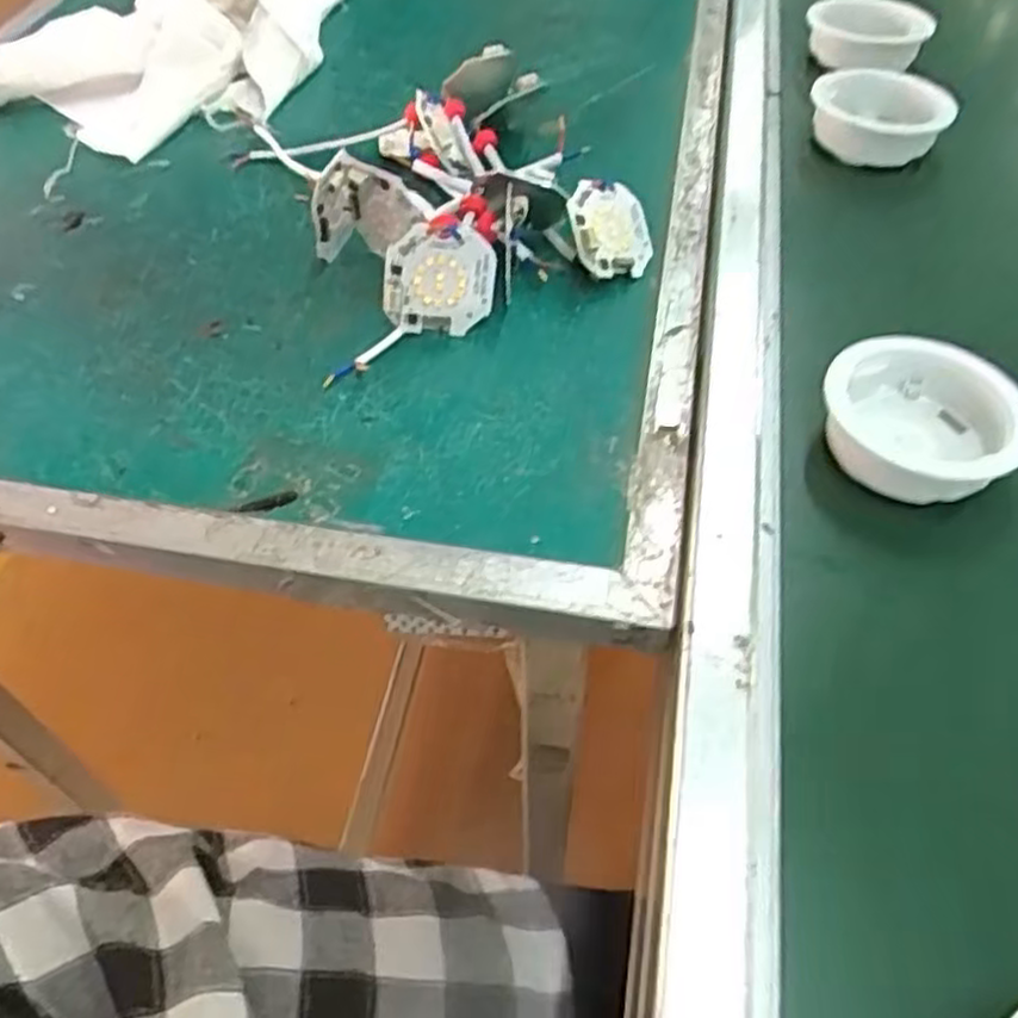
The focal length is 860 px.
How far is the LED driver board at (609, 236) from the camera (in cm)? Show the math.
Edge pixels: (598, 179), (598, 280)
Physical size ≈ 4.9 cm
Apparent size = 280 - 179 = 101 px
Distance = focal length * physical size / apparent size = 860 * 4.9 / 101 = 41.7 cm
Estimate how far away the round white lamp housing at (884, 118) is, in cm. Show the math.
Edge pixels: (812, 117), (956, 117)
Physical size ≈ 8.2 cm
Apparent size = 956 - 812 = 144 px
Distance = focal length * physical size / apparent size = 860 * 8.2 / 144 = 49.0 cm
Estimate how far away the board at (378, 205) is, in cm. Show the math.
Edge pixels: (310, 205), (431, 206)
Physical size ≈ 5.8 cm
Apparent size = sqrt((431 - 310)^2 + (206 - 205)^2) = 121 px
Distance = focal length * physical size / apparent size = 860 * 5.8 / 121 = 41.2 cm
